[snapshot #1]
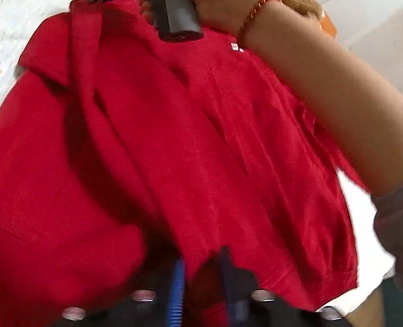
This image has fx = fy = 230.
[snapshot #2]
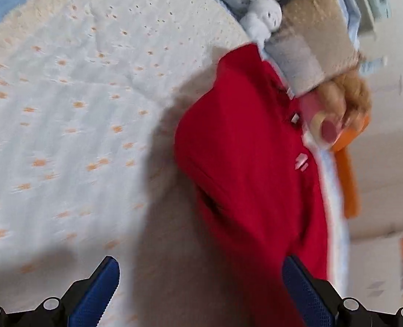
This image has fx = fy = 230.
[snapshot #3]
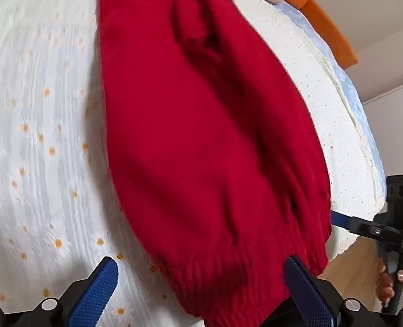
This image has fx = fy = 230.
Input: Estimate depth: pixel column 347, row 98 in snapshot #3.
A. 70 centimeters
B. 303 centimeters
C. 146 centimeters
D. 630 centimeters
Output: A. 70 centimeters
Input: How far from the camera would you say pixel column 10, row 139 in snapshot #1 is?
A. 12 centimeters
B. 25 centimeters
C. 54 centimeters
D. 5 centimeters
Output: A. 12 centimeters
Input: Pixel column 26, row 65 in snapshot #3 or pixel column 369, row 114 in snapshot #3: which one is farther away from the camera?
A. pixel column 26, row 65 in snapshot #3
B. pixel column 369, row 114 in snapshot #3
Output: B. pixel column 369, row 114 in snapshot #3
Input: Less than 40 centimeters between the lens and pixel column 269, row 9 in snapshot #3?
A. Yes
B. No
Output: B. No
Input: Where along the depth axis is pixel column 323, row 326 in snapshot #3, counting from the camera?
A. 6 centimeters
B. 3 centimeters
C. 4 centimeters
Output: A. 6 centimeters
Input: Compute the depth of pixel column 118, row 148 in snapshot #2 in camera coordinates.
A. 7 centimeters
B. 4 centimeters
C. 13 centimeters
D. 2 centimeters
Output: C. 13 centimeters
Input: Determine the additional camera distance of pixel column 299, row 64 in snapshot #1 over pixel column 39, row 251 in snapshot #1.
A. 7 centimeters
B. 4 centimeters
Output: B. 4 centimeters
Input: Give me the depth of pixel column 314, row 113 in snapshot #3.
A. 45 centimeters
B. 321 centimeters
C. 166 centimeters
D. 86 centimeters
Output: A. 45 centimeters
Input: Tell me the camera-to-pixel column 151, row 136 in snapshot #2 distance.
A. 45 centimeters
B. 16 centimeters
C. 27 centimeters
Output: B. 16 centimeters
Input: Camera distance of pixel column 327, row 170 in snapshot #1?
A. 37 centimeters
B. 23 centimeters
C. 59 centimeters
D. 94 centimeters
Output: A. 37 centimeters
